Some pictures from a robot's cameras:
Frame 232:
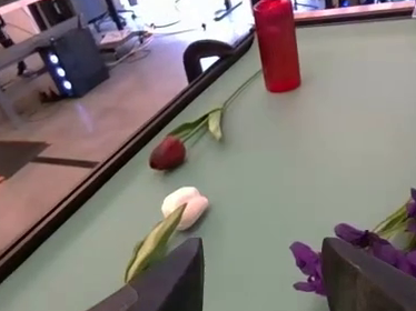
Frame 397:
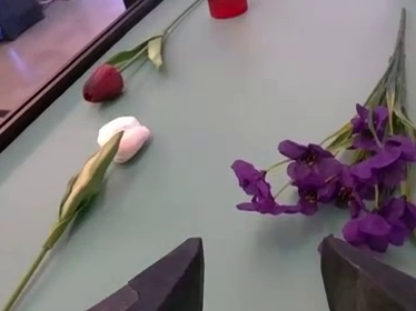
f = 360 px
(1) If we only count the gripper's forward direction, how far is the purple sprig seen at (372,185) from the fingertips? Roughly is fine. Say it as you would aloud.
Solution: ten centimetres
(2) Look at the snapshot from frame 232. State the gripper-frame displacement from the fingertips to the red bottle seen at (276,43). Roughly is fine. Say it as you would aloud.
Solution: right by five centimetres, up by eight centimetres, forward by forty-one centimetres
